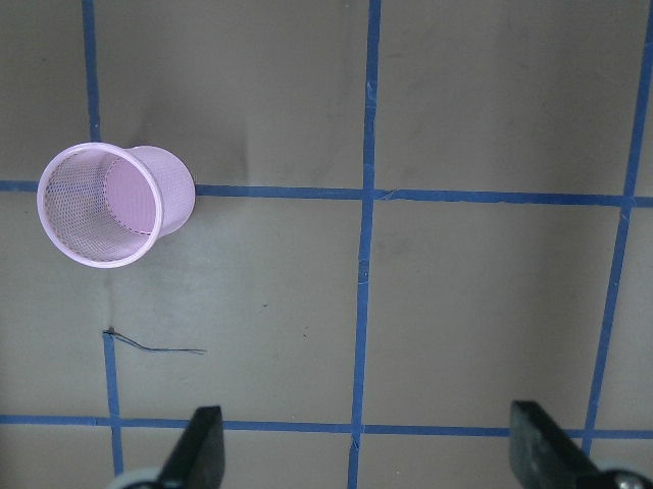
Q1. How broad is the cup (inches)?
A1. 4.7 inches

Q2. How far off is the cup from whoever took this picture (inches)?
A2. 16.9 inches

